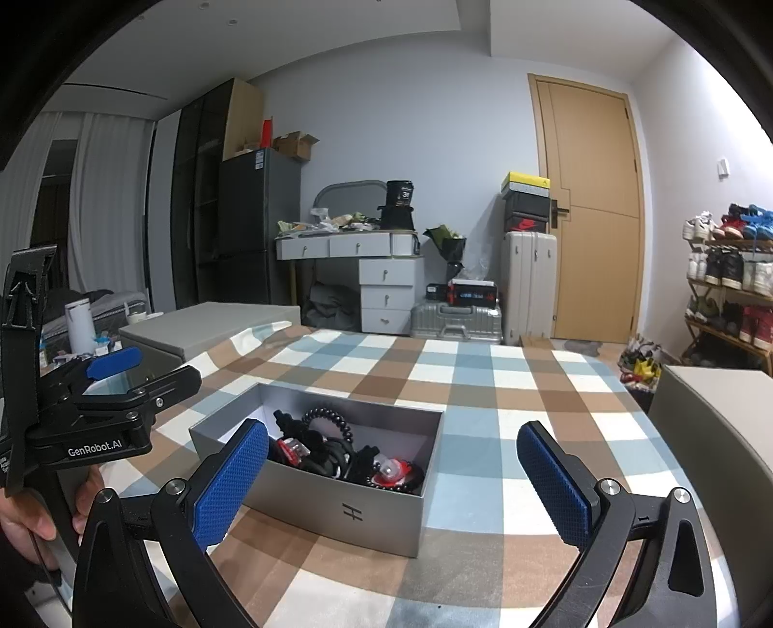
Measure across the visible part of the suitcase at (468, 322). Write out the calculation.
True size ≈ 46.0 cm
Opposite edges: (411, 319), (501, 325)
Size in pixels = √((501 − 411)² + (325 − 319)²) = 90 px
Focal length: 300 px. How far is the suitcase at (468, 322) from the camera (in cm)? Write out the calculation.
Depth = focal length × true size ÷ size in pixels = 300 × 46.0 ÷ 90 = 153.3 cm
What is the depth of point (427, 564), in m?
0.150
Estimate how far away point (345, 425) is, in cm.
24.5
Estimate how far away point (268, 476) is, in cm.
16.5
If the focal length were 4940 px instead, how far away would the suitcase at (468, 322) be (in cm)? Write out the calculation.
Depth = focal length × true size ÷ size in pixels = 4940 × 46.0 ÷ 90 = 2524.9 cm
